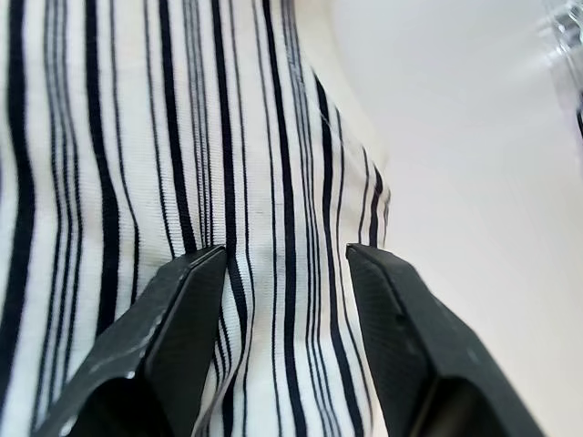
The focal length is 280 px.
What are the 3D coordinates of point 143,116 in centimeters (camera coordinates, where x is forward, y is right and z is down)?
(8.4, -4.5, -3.5)

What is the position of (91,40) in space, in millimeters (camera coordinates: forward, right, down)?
(76, -55, -54)

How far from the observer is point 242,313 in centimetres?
10.0

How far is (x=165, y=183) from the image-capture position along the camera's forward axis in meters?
0.087

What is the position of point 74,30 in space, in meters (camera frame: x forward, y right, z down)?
(0.073, -0.059, -0.055)

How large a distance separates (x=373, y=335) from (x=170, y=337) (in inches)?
2.02

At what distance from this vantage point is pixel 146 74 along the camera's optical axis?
8.4cm

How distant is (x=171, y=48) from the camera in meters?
0.089

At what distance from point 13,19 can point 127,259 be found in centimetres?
6.7

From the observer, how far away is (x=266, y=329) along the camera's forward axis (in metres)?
0.104

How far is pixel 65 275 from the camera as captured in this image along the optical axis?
0.235 feet

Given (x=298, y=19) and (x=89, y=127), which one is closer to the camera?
(x=89, y=127)

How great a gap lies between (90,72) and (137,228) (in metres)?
0.044

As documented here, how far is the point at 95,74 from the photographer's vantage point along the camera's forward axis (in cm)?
7.6

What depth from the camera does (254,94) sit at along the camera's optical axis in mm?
106

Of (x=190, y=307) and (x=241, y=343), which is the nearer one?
(x=190, y=307)

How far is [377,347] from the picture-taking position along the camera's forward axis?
7.3 cm

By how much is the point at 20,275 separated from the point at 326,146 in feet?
0.364

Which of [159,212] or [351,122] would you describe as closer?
[159,212]

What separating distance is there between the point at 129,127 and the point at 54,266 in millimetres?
43

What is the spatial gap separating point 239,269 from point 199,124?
0.052 meters
